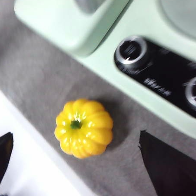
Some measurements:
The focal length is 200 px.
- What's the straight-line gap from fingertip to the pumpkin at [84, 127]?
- 0.132 m
